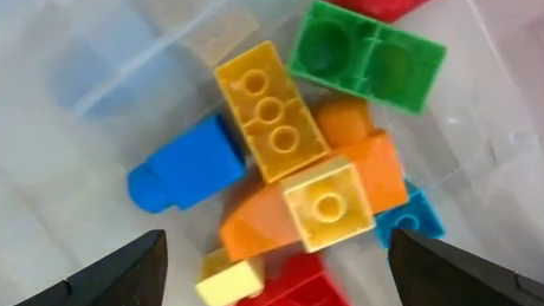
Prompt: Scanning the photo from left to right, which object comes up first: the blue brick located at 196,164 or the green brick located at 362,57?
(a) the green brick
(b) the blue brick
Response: (b)

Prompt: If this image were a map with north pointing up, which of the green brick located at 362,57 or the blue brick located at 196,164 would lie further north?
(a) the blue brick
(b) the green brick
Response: (b)

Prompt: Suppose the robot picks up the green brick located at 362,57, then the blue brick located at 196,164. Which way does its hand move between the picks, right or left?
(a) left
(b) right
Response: (a)

